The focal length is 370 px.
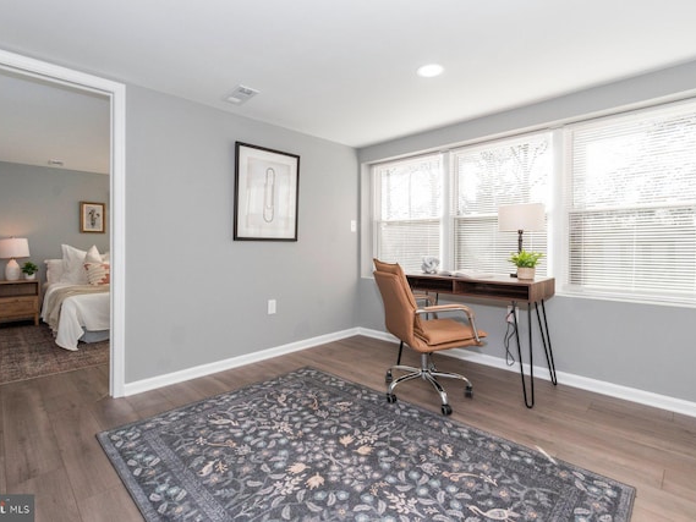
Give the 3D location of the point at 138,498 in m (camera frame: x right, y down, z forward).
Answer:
(-0.91, 1.03, 1.59)

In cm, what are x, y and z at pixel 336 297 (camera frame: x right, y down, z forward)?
(-13, 43, 432)

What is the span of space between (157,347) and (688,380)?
12.2 feet

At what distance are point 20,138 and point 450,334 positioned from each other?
4934 millimetres

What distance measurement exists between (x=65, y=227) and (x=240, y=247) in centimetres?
406

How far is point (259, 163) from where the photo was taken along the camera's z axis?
344 centimetres

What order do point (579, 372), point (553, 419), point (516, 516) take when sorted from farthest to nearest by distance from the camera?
point (579, 372) → point (553, 419) → point (516, 516)

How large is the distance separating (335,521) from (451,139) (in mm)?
3238

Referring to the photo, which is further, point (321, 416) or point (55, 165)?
point (55, 165)

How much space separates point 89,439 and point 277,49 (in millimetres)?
2507

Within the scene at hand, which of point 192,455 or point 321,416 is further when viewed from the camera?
point 321,416

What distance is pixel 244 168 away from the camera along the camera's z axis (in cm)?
332

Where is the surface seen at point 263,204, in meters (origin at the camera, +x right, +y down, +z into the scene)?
(-0.80, -0.53, 3.49)

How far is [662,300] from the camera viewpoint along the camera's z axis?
260 centimetres

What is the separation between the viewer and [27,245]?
16.9ft

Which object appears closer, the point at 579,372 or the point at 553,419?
the point at 553,419

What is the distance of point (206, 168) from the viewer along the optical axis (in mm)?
3093

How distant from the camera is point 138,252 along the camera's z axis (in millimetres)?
2734

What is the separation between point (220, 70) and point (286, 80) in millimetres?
448

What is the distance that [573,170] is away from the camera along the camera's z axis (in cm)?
298

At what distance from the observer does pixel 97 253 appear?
5.33 meters

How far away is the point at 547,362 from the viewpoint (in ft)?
10.0

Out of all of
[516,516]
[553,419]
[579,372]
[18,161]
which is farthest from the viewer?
[18,161]
